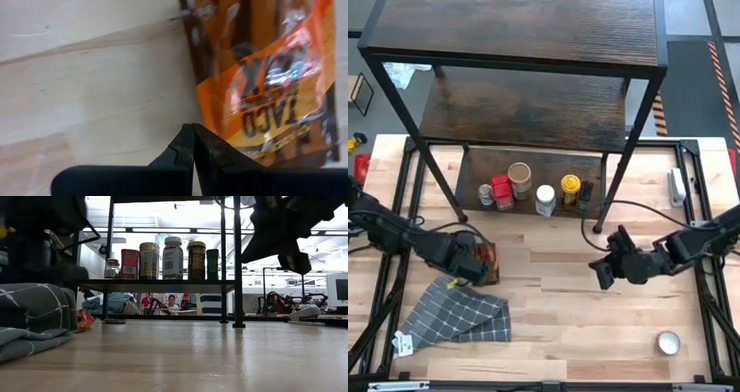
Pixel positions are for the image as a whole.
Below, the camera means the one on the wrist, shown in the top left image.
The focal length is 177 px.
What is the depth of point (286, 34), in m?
0.086
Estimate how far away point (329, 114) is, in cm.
9.9
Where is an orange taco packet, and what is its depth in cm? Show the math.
Pixel: (272, 81)
Endpoints: (197, 85), (334, 80)
Size in pixels = √((334 - 197)² + (85 - 80)²) = 137 px
Actual size ≈ 7.4 cm
Depth = focal length · actual size / size in pixels = 177 · 7.4 / 137 = 9.6 cm
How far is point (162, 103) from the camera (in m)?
0.094
